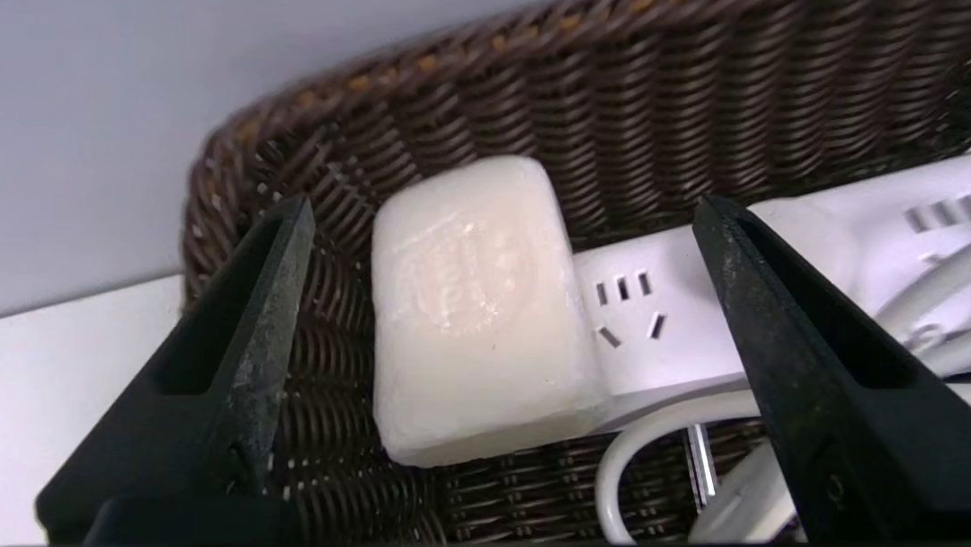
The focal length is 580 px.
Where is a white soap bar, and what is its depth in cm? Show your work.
Position in the image: (487, 371)
Edge pixels: (375, 335), (577, 287)
Size in pixels = √((577 - 375)² + (335 - 287)²) = 208 px
True size ≈ 5.7 cm
Distance from the camera = focal length · true size / size in pixels = 580 · 5.7 / 208 = 15.9 cm
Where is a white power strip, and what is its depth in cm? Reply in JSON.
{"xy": [914, 213], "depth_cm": 15.0}
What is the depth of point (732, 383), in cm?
15.6
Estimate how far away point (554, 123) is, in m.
0.184
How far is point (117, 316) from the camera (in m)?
0.277
